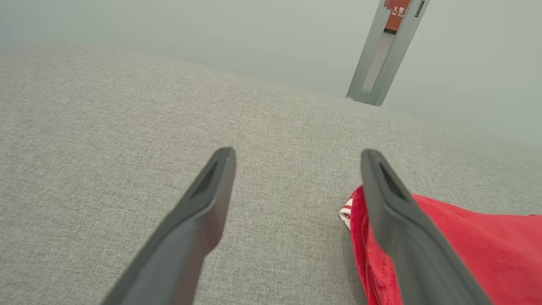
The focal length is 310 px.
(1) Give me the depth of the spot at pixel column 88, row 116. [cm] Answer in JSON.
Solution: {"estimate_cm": 31.0}
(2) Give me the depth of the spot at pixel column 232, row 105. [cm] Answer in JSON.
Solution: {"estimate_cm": 37.5}
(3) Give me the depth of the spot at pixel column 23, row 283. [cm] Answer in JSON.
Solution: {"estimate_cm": 18.6}
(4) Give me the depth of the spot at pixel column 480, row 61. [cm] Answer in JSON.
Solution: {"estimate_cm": 68.9}
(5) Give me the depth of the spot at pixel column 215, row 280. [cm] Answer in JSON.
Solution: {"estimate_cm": 20.6}
